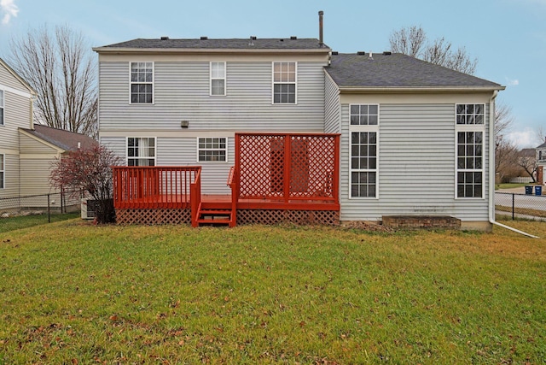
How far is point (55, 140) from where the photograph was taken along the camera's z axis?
53.1ft

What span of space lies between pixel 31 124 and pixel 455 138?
18868 millimetres

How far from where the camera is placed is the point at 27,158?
600 inches

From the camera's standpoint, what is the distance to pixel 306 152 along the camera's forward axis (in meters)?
8.22

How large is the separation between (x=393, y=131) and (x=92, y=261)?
7.72m

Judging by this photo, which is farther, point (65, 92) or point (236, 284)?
point (65, 92)

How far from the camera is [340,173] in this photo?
860cm

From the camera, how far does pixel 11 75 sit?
1482 cm

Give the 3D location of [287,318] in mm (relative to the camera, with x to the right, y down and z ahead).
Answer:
(157, 1425, 3270)

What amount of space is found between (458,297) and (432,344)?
1.34 metres

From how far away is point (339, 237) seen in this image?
703 cm

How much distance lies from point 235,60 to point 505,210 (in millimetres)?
13914

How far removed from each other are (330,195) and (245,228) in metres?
2.54

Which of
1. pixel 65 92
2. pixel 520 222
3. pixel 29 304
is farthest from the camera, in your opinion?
pixel 65 92

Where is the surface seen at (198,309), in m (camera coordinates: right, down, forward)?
(-0.82, 1.40, 3.42)

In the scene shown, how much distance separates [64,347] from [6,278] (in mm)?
2493

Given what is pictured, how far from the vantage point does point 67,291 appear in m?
3.84

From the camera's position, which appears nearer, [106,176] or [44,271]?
[44,271]

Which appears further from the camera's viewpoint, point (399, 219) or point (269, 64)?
point (269, 64)

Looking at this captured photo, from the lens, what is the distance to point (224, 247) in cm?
586

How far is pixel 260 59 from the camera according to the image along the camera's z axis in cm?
1122

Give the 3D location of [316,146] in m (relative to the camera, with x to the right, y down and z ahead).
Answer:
(1.17, -0.95, 8.28)

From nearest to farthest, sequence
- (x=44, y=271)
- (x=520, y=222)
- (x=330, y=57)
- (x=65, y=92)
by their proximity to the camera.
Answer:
(x=44, y=271) → (x=520, y=222) → (x=330, y=57) → (x=65, y=92)
